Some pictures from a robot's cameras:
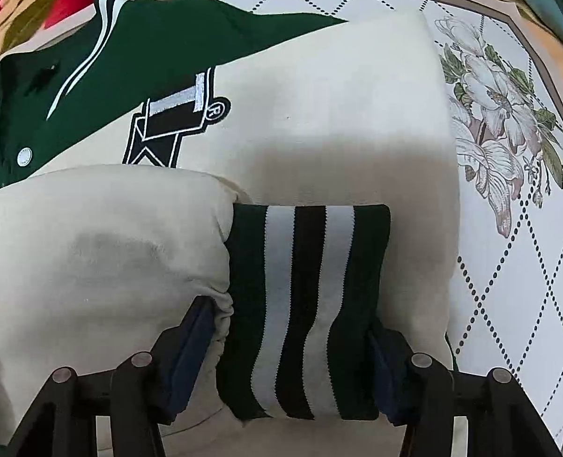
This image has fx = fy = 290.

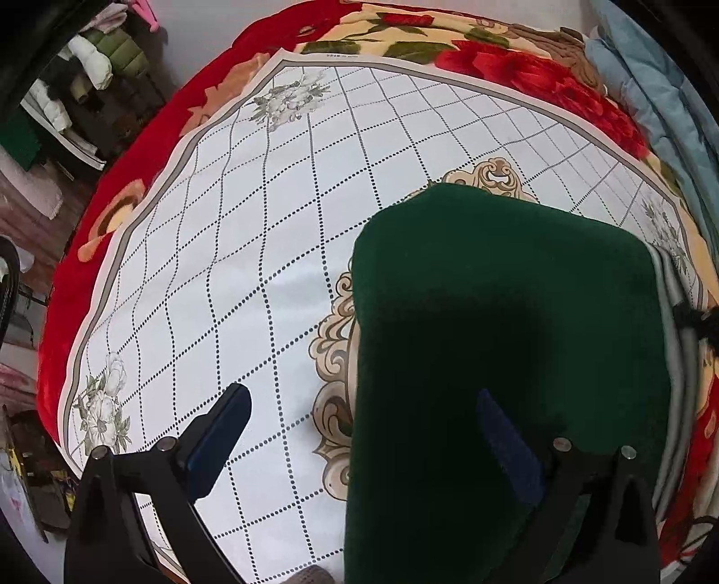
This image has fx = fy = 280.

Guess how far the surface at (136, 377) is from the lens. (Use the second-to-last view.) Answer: 61 mm
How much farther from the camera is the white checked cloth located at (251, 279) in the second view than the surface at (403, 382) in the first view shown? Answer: 156 mm
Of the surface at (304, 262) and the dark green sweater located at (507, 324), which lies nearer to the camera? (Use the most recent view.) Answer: The dark green sweater located at (507, 324)
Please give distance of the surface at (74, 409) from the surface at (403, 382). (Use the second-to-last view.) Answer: 89 mm
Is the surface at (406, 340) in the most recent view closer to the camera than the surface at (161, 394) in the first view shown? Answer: No
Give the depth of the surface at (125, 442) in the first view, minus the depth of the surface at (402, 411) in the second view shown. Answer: -77 mm
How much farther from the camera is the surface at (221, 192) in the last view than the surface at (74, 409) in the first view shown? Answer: 214 mm
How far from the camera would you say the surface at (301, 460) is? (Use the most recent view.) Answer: 175 mm
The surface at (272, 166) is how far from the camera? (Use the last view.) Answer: 264 mm
